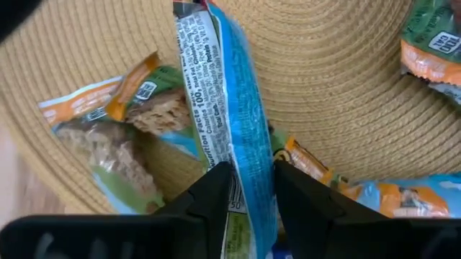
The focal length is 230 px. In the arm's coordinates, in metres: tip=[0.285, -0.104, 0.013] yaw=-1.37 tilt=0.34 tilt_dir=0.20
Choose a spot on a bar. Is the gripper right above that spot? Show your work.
Bar: at (234, 122)
Spot straight below the gripper: (253, 172)
Error right in the image ≈ -0.009 m
Error up in the image ≈ 0.022 m
Image right, in the arm's axes = (cos(yaw), sin(yaw)) = (cos(-1.37), sin(-1.37)) = (0.199, -0.980)
Image up, in the arm's axes = (-sin(yaw), cos(yaw)) = (0.980, 0.199)
Move = error right × image right + error up × image up = -0.009 × (0.199, -0.980) + 0.022 × (0.980, 0.199) = (0.020, 0.013) m
New position = tip + move = (0.285, -0.104) + (0.020, 0.013) = (0.305, -0.091) m
Distance to move = √(0.020² + 0.013²) = 0.024 m
Lined up (within 0.02 m)? 0.024 ≥ 0.02, so no
